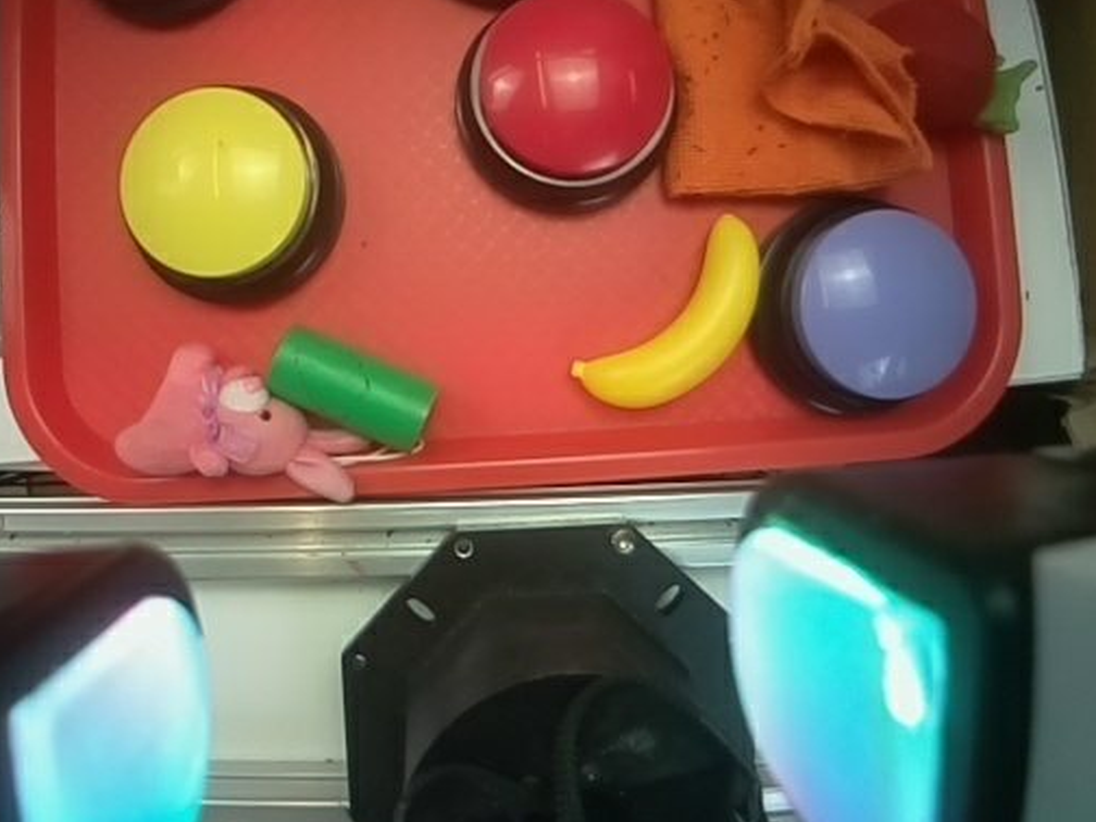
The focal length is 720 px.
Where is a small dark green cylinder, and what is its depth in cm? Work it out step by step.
Position in the image: (353, 383)
Opposite edges: (274, 355), (427, 423)
Size in the image = √((427 − 274)² + (423 − 355)²) = 167 px
True size ≈ 6.0 cm
Distance from the camera = focal length × true size ÷ size in the image = 720 × 6.0 ÷ 167 = 25.9 cm
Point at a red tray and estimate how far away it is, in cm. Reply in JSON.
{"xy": [475, 312], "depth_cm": 28.3}
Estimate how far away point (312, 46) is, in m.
0.286
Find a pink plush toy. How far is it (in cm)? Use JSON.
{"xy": [214, 422], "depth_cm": 25.8}
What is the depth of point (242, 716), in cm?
27.4
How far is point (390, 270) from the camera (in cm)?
28.3
